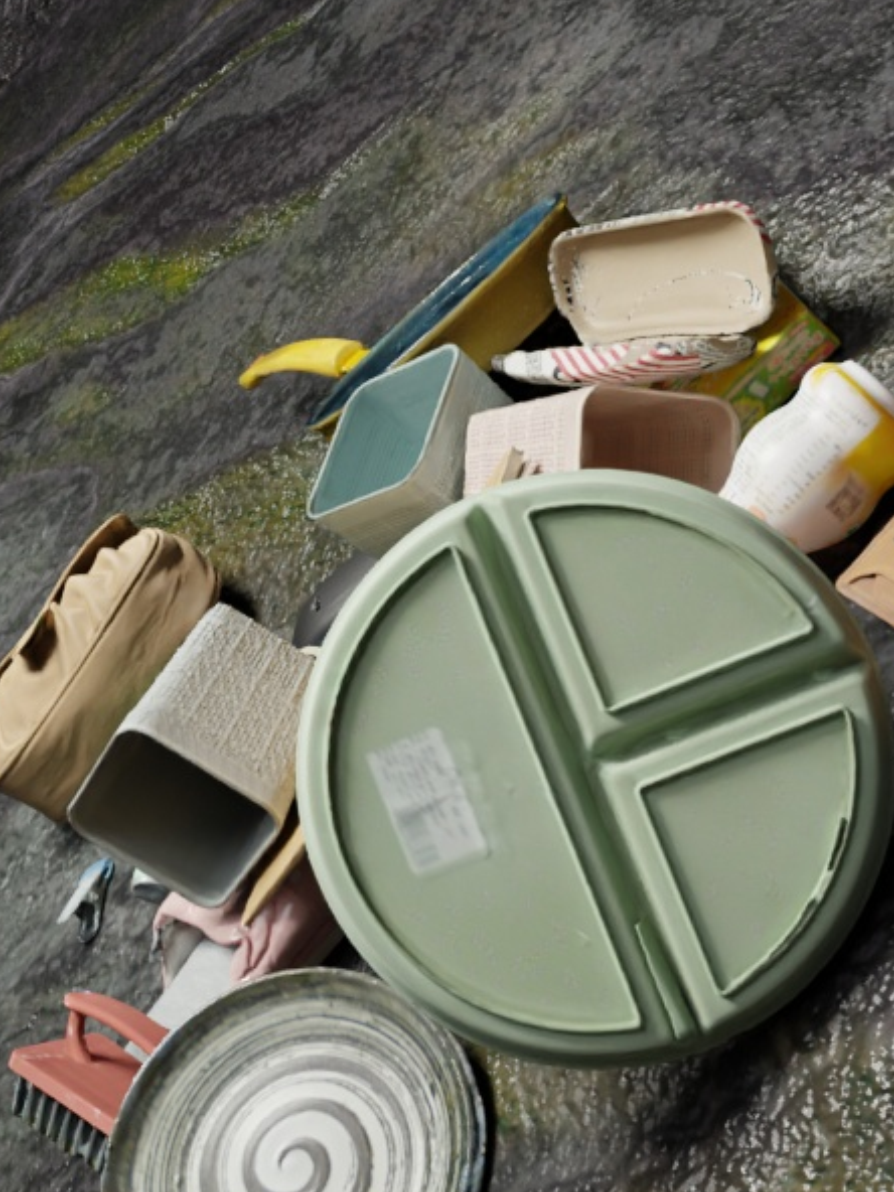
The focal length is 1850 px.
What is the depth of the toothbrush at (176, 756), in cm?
114.1
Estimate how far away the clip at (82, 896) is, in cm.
114.4
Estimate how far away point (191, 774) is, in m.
0.875
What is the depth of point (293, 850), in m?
0.845
